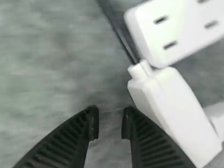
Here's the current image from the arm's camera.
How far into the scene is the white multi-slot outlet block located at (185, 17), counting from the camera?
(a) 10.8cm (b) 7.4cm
(a)
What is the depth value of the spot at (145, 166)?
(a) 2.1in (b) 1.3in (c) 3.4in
(c)
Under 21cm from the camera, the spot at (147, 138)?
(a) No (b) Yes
(b)
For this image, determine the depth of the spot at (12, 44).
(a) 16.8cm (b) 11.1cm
(b)
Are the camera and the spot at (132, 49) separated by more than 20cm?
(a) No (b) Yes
(a)
